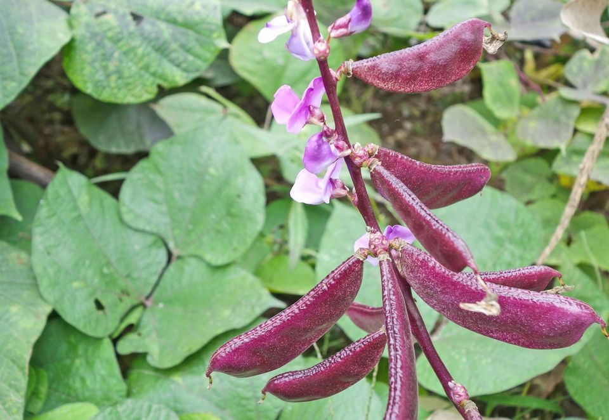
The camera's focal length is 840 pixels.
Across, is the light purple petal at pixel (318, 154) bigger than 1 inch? no
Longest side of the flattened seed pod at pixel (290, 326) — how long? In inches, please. about 3 inches
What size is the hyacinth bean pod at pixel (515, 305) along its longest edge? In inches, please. about 3 inches
